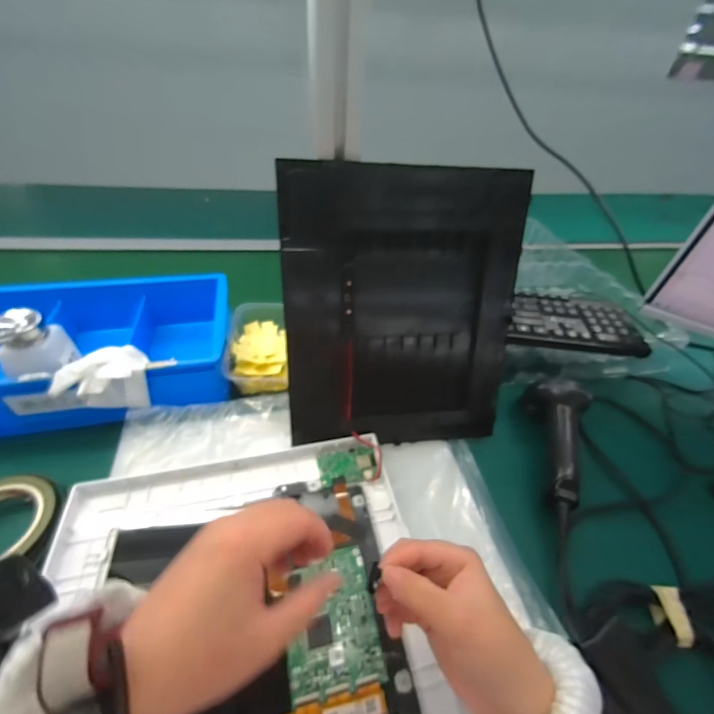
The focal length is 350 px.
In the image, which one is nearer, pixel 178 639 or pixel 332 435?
pixel 178 639

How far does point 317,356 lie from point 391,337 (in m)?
0.079

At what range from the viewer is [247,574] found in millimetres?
164

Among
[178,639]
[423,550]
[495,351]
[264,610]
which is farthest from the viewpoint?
[495,351]

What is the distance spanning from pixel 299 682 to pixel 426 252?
0.369 meters

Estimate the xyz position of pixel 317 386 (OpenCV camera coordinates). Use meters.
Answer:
(-0.042, 0.032, 0.377)

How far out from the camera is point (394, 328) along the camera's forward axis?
1.215 ft

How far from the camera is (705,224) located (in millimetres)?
425

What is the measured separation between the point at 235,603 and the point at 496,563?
0.266 metres

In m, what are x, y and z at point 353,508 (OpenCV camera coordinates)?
(-0.003, 0.151, 0.351)

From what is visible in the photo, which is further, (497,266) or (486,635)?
(497,266)

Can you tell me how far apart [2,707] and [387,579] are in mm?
171

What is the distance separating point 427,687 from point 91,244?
1.316 m

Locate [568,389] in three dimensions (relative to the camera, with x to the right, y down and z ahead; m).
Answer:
(0.254, 0.038, 0.425)

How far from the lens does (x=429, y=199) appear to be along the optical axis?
33.2cm

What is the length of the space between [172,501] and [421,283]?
331 millimetres

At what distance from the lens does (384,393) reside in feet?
1.286

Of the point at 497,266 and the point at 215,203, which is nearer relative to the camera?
the point at 497,266

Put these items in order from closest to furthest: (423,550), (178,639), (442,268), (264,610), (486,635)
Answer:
(178,639), (264,610), (486,635), (423,550), (442,268)

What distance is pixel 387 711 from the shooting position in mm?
250

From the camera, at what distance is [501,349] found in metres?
0.401

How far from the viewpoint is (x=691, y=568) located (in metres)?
0.335

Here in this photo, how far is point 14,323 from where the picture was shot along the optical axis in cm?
35.0
